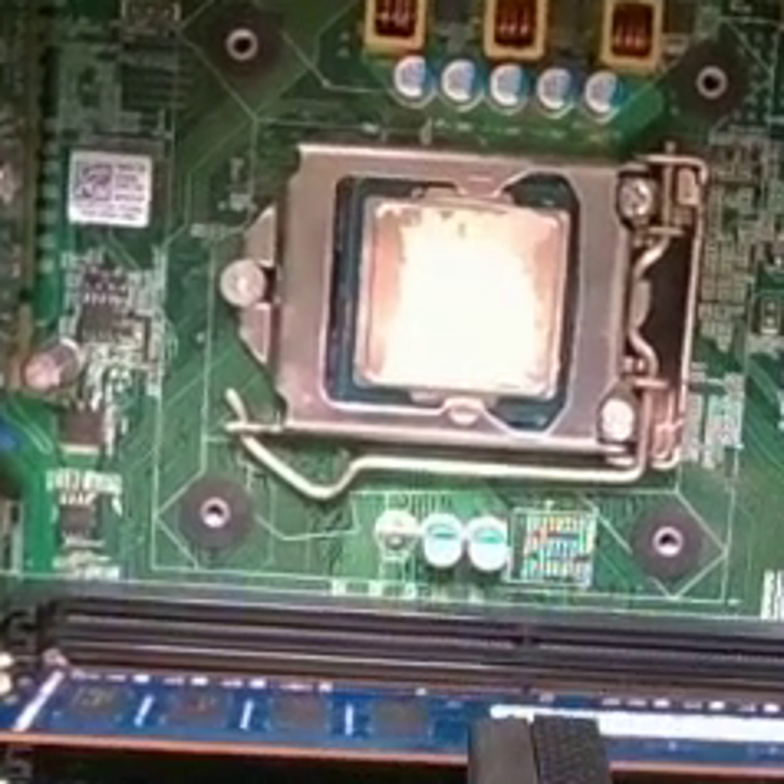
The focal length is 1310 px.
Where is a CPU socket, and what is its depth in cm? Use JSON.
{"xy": [489, 304], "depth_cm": 20.7}
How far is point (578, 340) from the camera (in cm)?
20.8
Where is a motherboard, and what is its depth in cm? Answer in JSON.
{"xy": [321, 123], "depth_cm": 20.8}
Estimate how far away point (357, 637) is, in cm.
21.1
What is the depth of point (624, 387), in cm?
21.2
